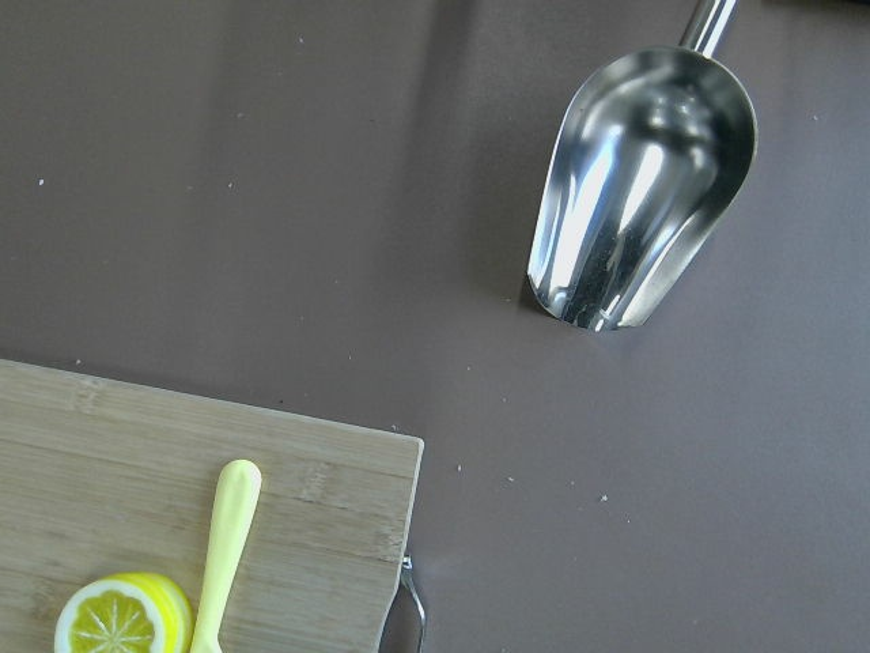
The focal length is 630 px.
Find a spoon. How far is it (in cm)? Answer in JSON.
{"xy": [654, 153], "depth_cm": 33.5}
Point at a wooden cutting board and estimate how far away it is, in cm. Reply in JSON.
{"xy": [110, 463], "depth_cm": 33.8}
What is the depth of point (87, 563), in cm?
33.4
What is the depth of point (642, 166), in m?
0.334
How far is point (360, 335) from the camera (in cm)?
35.5
